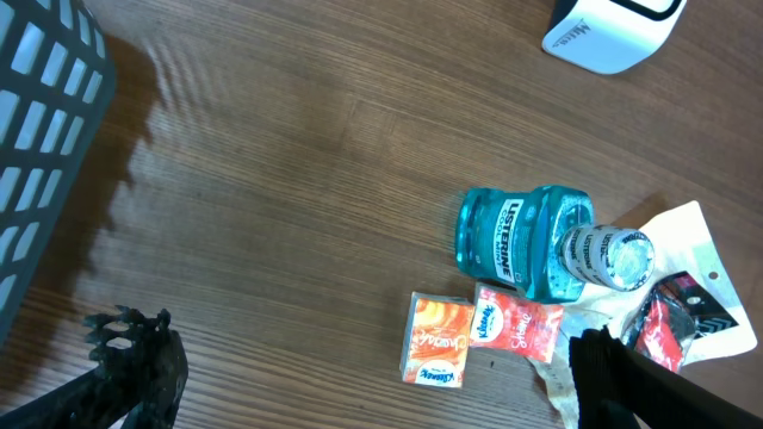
Operator: Using camera axes x right, y down, z forward, what displacement in m would take the gripper's fingertips to the white scanner?
Robot: (0.189, -0.185, 0.223)
Operator: from the fingertips to the blue bottle, what's the x, y, z offset in m? axes are x right, y down, z forward.
Robot: (0.092, -0.017, 0.141)
